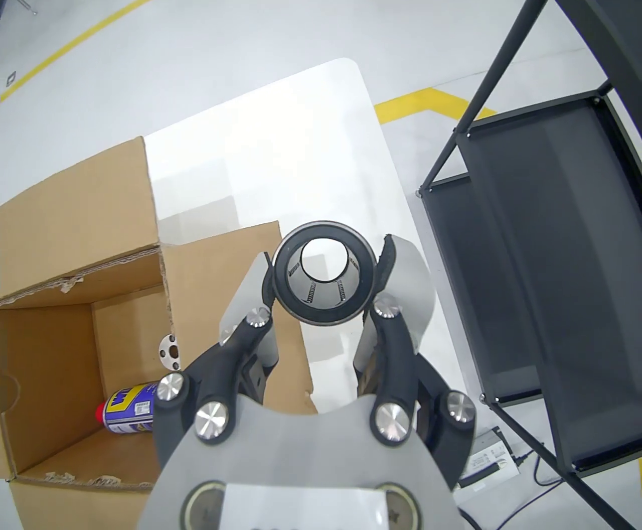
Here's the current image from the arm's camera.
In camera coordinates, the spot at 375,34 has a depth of 1.082 metres.
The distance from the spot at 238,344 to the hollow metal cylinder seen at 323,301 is 0.055 metres.
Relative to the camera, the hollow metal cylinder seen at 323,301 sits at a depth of 0.128 metres.
